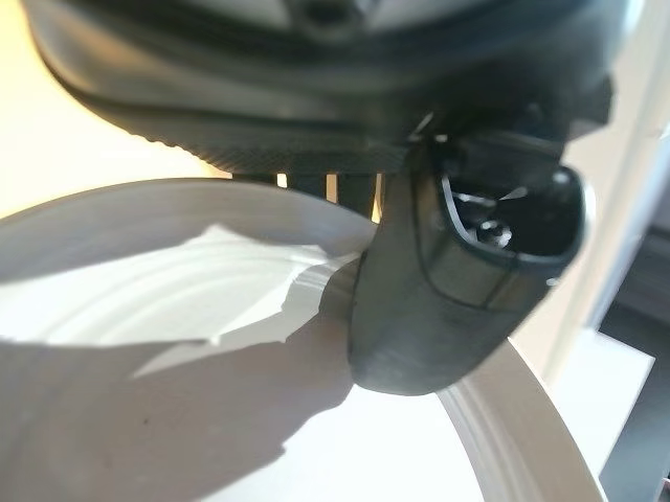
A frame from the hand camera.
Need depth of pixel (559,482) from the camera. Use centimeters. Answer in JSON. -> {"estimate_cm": 10.4}
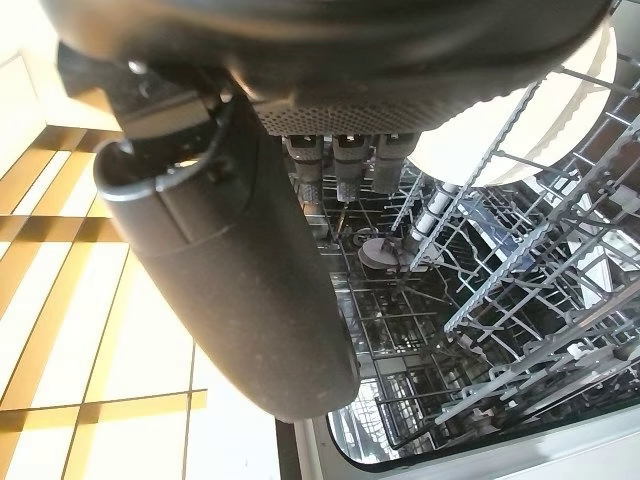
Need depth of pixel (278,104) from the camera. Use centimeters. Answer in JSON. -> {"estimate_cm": 6.4}
